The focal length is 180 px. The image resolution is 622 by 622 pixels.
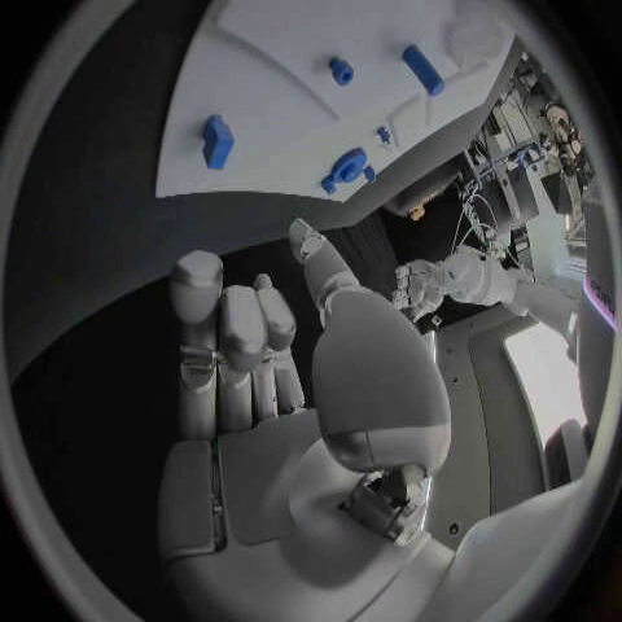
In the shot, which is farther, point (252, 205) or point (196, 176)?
point (252, 205)

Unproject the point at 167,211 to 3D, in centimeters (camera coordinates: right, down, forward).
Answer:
(-13.0, -7.4, 12.4)

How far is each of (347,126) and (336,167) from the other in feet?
0.217

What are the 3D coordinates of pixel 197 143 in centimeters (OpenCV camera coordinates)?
(-7.7, -9.6, 8.8)

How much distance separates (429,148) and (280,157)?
41.4cm

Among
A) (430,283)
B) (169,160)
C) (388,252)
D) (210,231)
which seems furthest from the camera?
(388,252)

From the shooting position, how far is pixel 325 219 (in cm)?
49.3

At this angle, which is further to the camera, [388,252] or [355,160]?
[388,252]

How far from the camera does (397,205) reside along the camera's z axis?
1.272 meters

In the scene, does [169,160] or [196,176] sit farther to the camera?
[196,176]

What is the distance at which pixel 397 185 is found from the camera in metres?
0.527

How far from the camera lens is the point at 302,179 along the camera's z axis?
0.716 feet

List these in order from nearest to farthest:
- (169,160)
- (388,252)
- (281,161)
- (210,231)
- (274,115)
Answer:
(169,160) < (274,115) < (281,161) < (210,231) < (388,252)

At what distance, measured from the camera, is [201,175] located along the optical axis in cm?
11.6

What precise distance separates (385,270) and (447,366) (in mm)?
1871

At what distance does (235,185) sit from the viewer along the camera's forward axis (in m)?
0.157

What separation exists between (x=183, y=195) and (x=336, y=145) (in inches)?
7.04

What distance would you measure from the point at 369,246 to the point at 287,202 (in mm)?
1977

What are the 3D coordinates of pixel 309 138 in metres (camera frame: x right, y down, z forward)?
(0.003, -0.144, 0.148)

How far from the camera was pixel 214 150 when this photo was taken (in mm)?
80

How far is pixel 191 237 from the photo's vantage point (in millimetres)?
187

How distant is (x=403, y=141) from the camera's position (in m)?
0.223

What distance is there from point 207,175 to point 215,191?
0.082 feet
